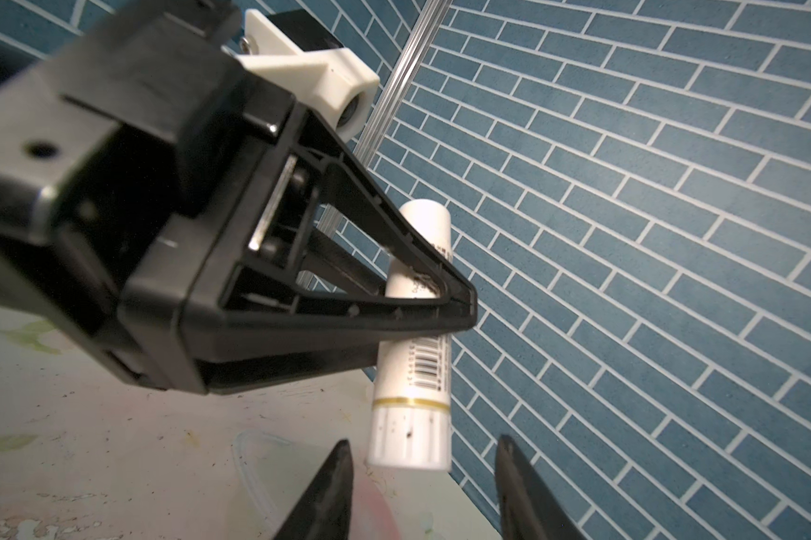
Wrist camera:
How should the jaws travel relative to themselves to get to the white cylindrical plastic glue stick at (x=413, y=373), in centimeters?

0.1 to the left, 1.9 up, 1.0 forward

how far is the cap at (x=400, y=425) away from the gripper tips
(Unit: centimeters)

1.2

